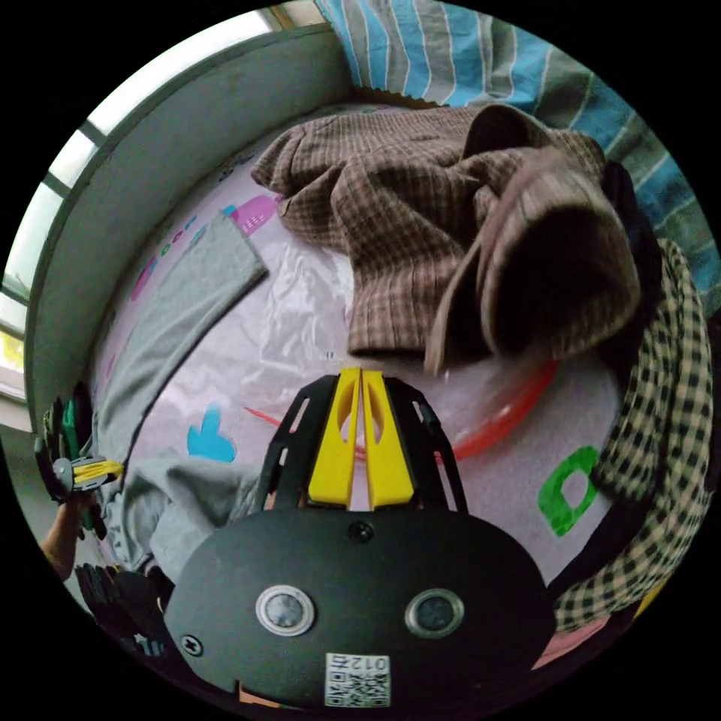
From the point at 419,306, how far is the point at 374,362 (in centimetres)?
7.2

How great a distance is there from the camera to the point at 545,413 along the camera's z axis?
0.527 ft

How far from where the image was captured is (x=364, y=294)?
193 millimetres

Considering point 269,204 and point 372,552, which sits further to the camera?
point 269,204

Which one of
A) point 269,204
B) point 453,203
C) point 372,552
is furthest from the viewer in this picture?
point 269,204

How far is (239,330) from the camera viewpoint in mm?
254

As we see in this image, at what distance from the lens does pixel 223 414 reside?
0.234m

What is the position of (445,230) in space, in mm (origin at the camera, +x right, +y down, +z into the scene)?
(76, -124, 161)

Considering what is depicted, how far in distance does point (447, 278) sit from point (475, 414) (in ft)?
0.411

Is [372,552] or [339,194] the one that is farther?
[339,194]

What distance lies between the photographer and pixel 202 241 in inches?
13.20

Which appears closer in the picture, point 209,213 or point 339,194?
point 339,194

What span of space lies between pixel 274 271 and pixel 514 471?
1.223ft

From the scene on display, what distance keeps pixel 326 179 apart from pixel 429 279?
0.522 ft

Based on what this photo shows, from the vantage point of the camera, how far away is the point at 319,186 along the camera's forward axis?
0.580 feet

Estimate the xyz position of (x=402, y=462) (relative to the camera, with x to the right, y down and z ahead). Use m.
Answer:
(0.014, 0.033, 0.068)

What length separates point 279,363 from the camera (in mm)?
230

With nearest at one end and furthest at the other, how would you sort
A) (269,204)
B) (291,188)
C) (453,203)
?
(453,203) → (291,188) → (269,204)

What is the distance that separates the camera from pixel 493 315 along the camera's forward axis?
0.255 feet

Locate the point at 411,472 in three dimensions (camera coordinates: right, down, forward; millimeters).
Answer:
(17, 36, 64)

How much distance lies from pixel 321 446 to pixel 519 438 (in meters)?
0.195

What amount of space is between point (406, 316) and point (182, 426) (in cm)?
35.5

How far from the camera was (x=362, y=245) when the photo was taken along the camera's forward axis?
18.0 centimetres
